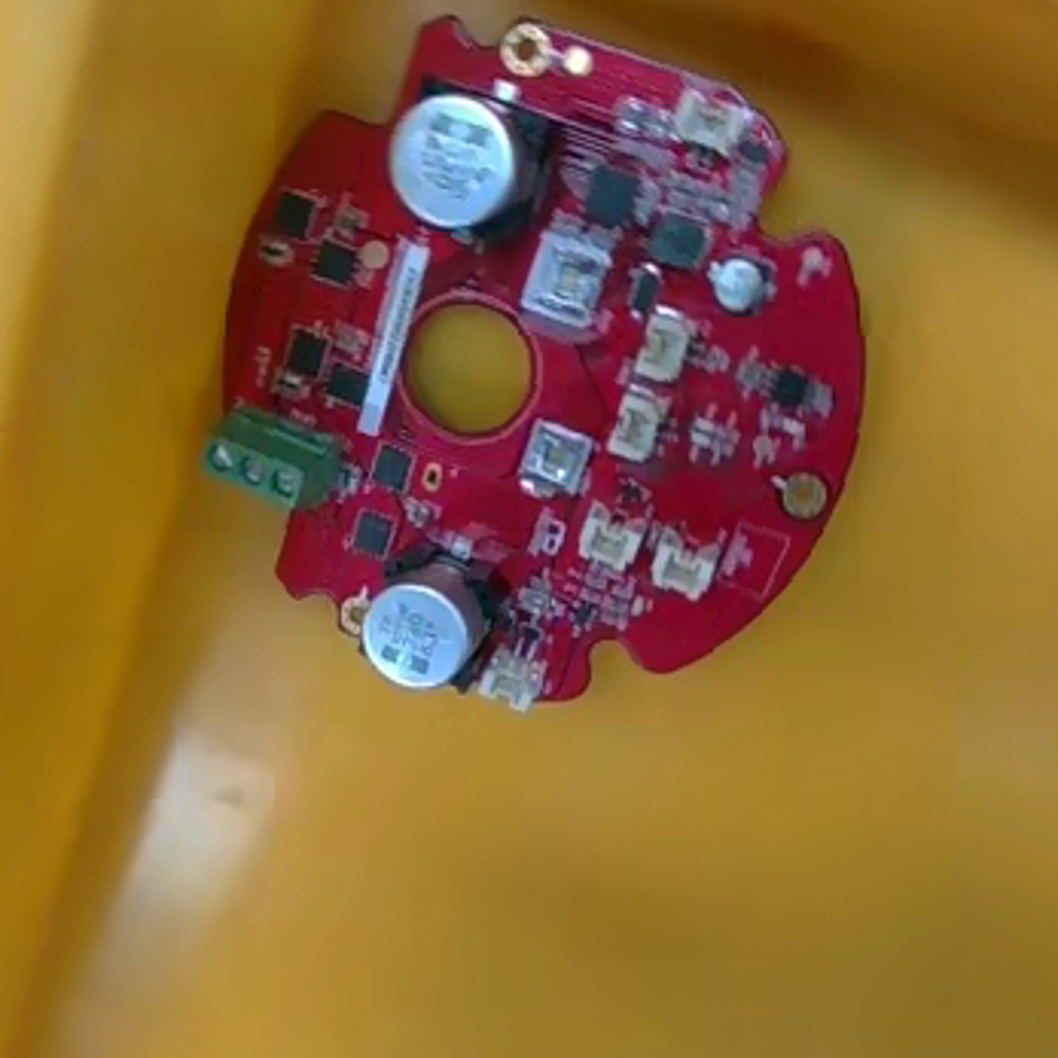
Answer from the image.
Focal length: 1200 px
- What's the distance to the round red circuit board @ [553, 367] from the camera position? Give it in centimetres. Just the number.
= 16.7
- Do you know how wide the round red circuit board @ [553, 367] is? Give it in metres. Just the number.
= 0.092
